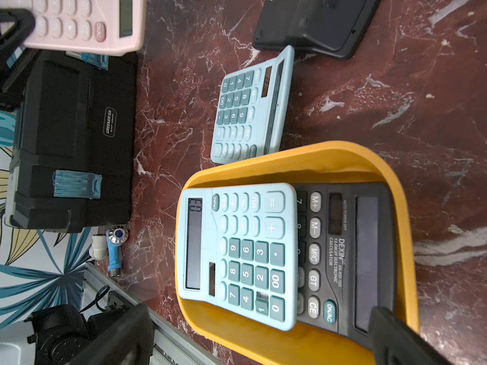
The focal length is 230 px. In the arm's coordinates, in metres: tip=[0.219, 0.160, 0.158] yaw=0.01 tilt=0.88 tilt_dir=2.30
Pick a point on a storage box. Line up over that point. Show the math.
Storage box: pixel (290, 156)
Spot straight below the gripper: (350, 274)
Offset right in the picture ≈ -0.033 m
Offset up in the picture ≈ 0.089 m
Picture right, in the arm's axes = (cos(yaw), sin(yaw)) = (cos(0.01), sin(0.01)) = (1.000, 0.010)
Picture up, in the arm's axes = (-sin(yaw), cos(yaw)) = (-0.010, 1.000)
Move = offset right · picture right + offset up · picture up = -0.033 · (1.000, 0.010) + 0.089 · (-0.010, 1.000) = (-0.034, 0.089) m
New position = tip + move = (0.219, 0.160) + (-0.034, 0.089) = (0.185, 0.249) m
Length of the move = √((-0.034)² + 0.089²) = 0.095 m
Lined up to begin with (within 0.02 m)? 0.095 ≥ 0.02, so no
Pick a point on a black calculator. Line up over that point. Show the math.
Black calculator: pixel (343, 251)
Spot straight below the gripper: (350, 274)
Offset right in the picture ≈ -0.005 m
Offset up in the picture ≈ 0.017 m
Picture right, in the arm's axes = (cos(yaw), sin(yaw)) = (cos(0.01), sin(0.01)) = (1.000, 0.010)
Picture up, in the arm's axes = (-sin(yaw), cos(yaw)) = (-0.010, 1.000)
Move = offset right · picture right + offset up · picture up = -0.005 · (1.000, 0.010) + 0.017 · (-0.010, 1.000) = (-0.005, 0.017) m
New position = tip + move = (0.219, 0.160) + (-0.005, 0.017) = (0.214, 0.177) m
Length of the move = √((-0.005)² + 0.017²) = 0.018 m
Lined up to begin with (within 0.02 m)? 0.018 < 0.02, so yes
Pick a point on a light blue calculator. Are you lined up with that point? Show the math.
Light blue calculator: pixel (240, 251)
Spot straight below the gripper: (350, 274)
Offset right in the picture ≈ -0.101 m
Offset up in the picture ≈ 0.012 m
Picture right, in the arm's axes = (cos(yaw), sin(yaw)) = (cos(0.01), sin(0.01)) = (1.000, 0.010)
Picture up, in the arm's axes = (-sin(yaw), cos(yaw)) = (-0.010, 1.000)
Move = offset right · picture right + offset up · picture up = -0.101 · (1.000, 0.010) + 0.012 · (-0.010, 1.000) = (-0.101, 0.011) m
New position = tip + move = (0.219, 0.160) + (-0.101, 0.011) = (0.118, 0.171) m
Length of the move = √((-0.101)² + 0.011²) = 0.102 m
Lined up (within 0.02 m)? 0.102 ≥ 0.02, so no
